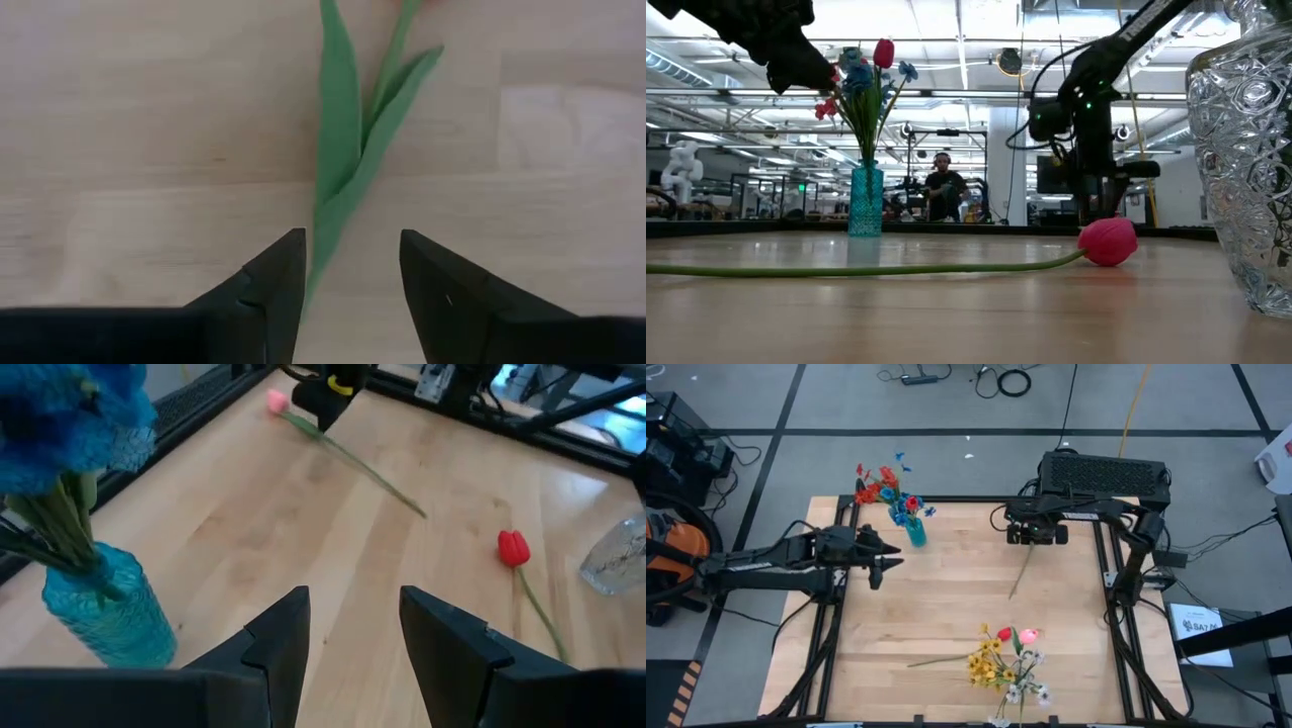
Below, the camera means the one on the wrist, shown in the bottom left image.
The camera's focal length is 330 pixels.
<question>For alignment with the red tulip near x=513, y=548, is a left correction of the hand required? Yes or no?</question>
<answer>no</answer>
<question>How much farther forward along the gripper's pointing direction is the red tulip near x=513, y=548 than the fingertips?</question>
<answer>28.8 cm</answer>
